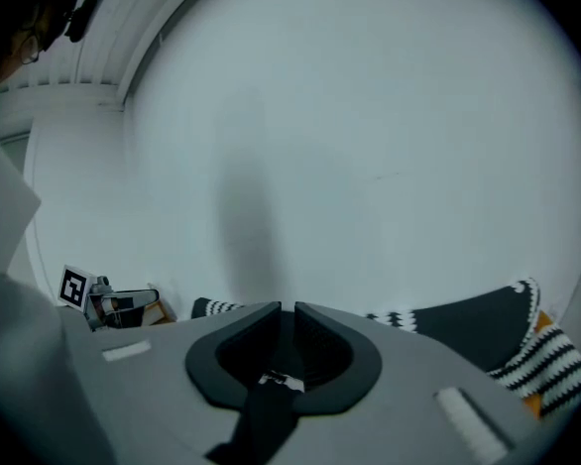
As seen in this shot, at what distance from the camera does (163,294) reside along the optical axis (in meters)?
1.090

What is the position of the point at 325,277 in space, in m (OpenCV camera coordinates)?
(0.103, 0.130, 0.423)

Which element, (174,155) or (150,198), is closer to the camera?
(174,155)

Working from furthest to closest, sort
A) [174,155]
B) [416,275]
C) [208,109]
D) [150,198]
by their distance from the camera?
1. [150,198]
2. [174,155]
3. [208,109]
4. [416,275]

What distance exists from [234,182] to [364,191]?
0.394 m

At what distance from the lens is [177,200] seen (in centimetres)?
64.7

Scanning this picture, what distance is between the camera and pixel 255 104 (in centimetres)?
36.1

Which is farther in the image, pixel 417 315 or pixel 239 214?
pixel 239 214

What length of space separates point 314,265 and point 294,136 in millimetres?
357

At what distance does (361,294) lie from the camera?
38.7cm

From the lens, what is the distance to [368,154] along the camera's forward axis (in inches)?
11.50

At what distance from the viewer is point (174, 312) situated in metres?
1.091

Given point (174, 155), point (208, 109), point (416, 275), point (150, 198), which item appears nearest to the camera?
point (416, 275)

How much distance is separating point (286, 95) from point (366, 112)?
0.213 metres

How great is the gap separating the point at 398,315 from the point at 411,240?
0.716 ft

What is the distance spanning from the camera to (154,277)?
1.064 metres

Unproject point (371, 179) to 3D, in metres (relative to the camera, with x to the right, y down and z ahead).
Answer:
(0.182, -0.119, 0.306)

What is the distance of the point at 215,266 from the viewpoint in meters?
0.640

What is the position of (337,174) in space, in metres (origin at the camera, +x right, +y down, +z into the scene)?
(0.111, -0.139, 0.334)

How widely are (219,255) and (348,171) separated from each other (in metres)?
0.578

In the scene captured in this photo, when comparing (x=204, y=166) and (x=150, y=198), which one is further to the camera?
(x=150, y=198)

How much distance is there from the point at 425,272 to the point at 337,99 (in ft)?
1.541

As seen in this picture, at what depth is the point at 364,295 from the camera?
384 millimetres
